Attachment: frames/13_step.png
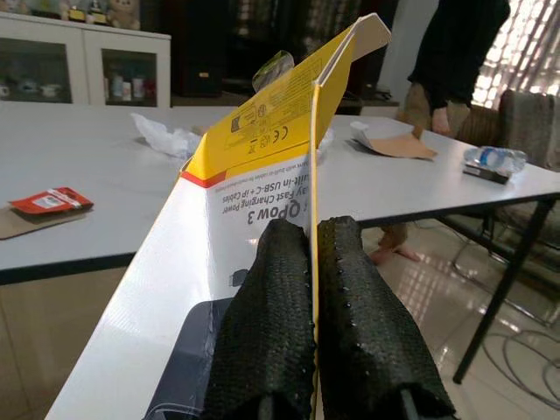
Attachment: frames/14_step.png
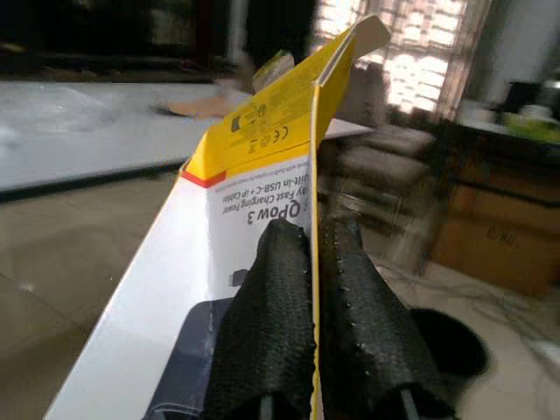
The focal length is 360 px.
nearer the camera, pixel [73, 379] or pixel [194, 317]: pixel [73, 379]
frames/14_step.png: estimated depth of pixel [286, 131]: 5.4 in
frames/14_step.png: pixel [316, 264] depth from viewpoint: 2.9 in
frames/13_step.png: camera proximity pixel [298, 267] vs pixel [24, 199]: pixel [298, 267]
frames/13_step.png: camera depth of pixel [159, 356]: 4.3 in
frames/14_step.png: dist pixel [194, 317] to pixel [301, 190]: 2.3 in
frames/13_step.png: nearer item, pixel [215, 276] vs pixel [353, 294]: pixel [353, 294]
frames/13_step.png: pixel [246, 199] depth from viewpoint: 5.5 in
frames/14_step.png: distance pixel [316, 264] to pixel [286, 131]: 2.9 in
